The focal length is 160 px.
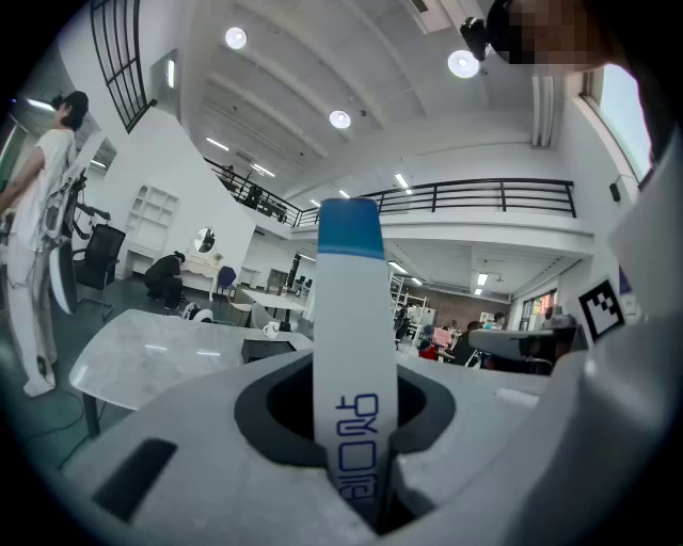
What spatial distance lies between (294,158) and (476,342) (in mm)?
8525

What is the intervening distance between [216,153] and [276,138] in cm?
314.9

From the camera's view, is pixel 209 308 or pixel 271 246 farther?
pixel 271 246

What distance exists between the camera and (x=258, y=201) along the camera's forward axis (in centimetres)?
547.5

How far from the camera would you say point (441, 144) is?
3.393 m

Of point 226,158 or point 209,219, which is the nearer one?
point 209,219

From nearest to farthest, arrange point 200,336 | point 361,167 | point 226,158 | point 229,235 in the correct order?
1. point 200,336
2. point 229,235
3. point 361,167
4. point 226,158

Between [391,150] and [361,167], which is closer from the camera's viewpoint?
[391,150]

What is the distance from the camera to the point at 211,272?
9.843ft

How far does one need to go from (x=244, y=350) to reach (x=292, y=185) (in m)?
9.154

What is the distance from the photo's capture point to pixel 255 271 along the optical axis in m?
6.344

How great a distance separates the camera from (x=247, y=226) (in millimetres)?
3763

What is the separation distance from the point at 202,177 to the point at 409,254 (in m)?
5.843

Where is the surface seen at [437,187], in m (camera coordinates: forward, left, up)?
(2.970, -2.058, 1.770)

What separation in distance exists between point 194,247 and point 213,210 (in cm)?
97.5

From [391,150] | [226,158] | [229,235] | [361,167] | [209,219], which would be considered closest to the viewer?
[209,219]

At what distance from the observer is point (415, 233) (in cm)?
285.8

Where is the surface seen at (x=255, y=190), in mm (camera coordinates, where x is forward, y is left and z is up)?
(5315, 3258, 2973)

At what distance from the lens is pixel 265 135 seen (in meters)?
5.228

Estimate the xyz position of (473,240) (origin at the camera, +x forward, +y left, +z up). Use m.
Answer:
(2.164, -2.128, 0.459)

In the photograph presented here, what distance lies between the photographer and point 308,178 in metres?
7.028

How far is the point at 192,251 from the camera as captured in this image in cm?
286.5

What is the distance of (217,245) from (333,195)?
664.3 cm
